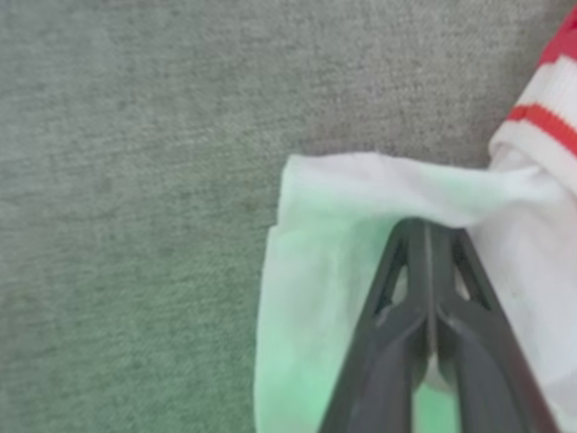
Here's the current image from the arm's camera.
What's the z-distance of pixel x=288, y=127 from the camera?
112 mm
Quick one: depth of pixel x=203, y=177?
115 mm
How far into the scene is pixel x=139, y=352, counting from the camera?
120 mm
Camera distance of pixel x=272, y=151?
113 mm
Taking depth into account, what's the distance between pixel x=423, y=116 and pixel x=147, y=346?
74 mm
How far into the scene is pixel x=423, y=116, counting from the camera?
108 mm
